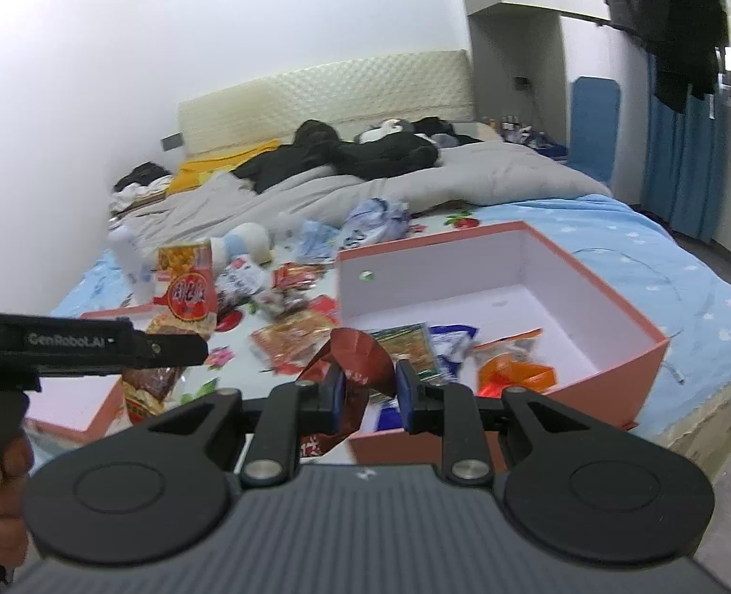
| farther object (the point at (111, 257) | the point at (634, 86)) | the point at (634, 86) |
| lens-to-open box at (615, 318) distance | 0.3 meters |
